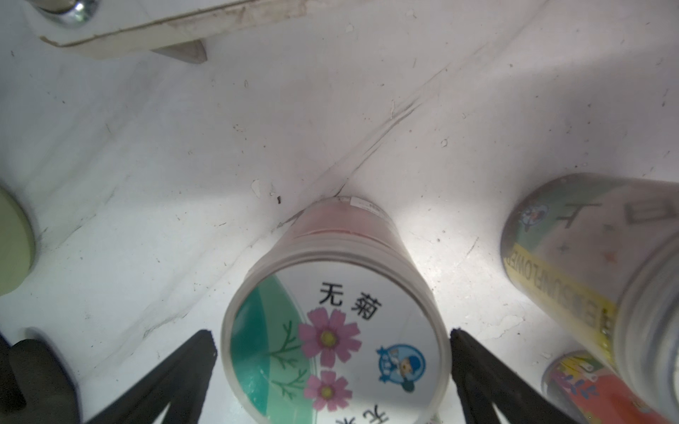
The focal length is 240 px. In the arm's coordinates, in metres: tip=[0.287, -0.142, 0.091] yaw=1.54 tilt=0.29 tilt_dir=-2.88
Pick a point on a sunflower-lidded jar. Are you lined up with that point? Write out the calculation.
Sunflower-lidded jar: pixel (336, 345)
Going straight down, the gripper lands at: (334, 343)
Offset right in the picture ≈ 0.002 m
Offset up in the picture ≈ 0.009 m
Picture right, in the arm's axes = (cos(yaw), sin(yaw)) = (cos(1.54), sin(1.54)) = (0.031, 1.000)
Picture up, in the arm's axes = (-sin(yaw), cos(yaw)) = (-1.000, 0.031)
Move = offset right * picture right + offset up * picture up = 0.002 * (0.031, 1.000) + 0.009 * (-1.000, 0.031) = (-0.009, 0.002) m
New position = tip + move = (0.287, -0.142) + (-0.009, 0.002) = (0.278, -0.140) m
Distance to move = sqrt((-0.009)^2 + 0.002^2) = 0.009 m
Lined up (within 0.02 m)? 0.009 < 0.02, so yes
